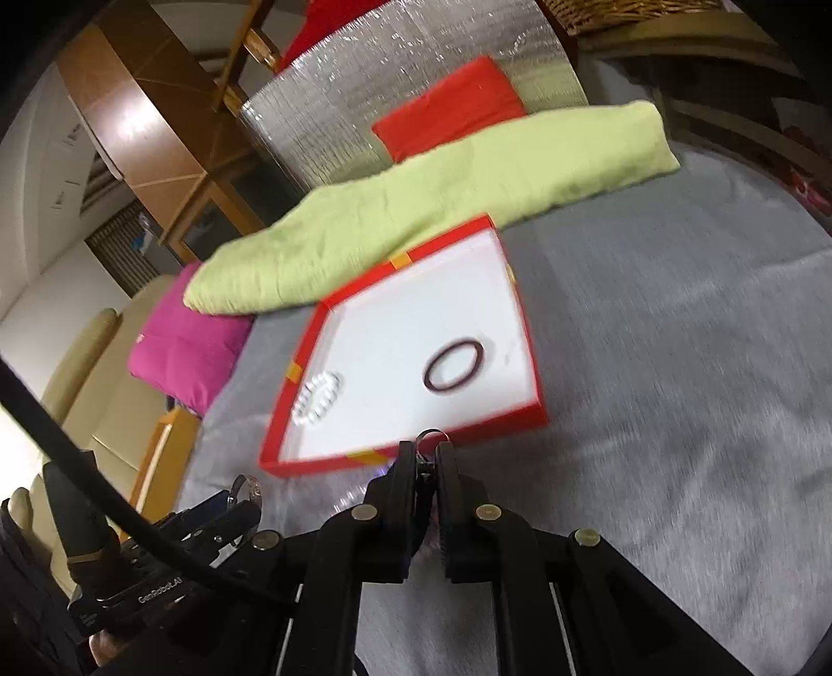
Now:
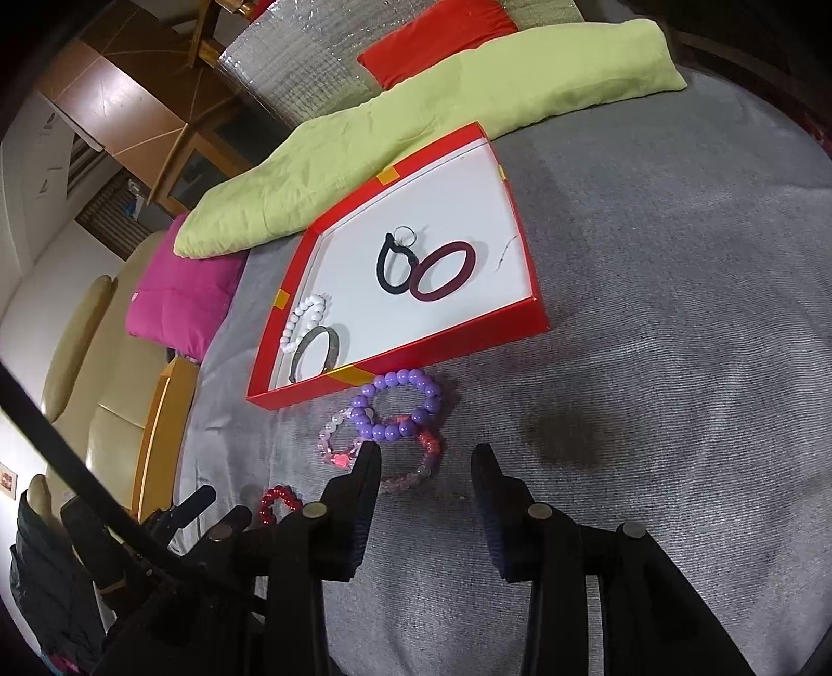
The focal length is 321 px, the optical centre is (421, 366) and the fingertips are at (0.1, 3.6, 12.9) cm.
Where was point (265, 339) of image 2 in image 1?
[278, 410]
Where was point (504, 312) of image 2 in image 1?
[510, 413]
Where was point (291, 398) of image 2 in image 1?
[303, 470]
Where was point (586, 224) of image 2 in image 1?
[584, 324]
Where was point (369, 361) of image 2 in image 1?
[384, 446]
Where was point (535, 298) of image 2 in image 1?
[538, 401]
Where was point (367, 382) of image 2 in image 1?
[381, 463]
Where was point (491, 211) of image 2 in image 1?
[498, 309]
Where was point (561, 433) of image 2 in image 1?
[557, 512]
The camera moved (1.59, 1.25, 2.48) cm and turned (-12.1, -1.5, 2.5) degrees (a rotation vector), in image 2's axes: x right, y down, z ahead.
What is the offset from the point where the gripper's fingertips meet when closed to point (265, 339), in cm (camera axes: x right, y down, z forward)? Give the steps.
In image 1: (278, 410)
Lens distortion: too large to triangulate
Estimated depth ≈ 30.7 cm
Right of the camera ≈ -16.4 cm
Down from the camera ≈ -2.8 cm
From the fingertips = (right, down, depth) - fingertips = (-16.4, -2.8, 30.7) - (0.1, 3.6, 12.9) = (-16.5, -6.4, 17.8) cm
Would closing now pinch that exact spot? no
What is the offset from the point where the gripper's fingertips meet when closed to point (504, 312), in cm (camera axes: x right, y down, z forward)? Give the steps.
In image 1: (510, 413)
Lens distortion: too large to triangulate
Estimated depth ≈ 15.0 cm
Right of the camera = (x - centre x) * depth / focal length = (504 - 421) * 15.0 / 321 = 3.9 cm
Down from the camera = (y - centre y) * depth / focal length = (312 - 366) * 15.0 / 321 = -2.5 cm
From the fingertips = (right, down, depth) - fingertips = (3.9, -2.5, 15.0) - (0.1, 3.6, 12.9) = (3.8, -6.1, 2.1) cm
Would closing now pinch that exact spot? no
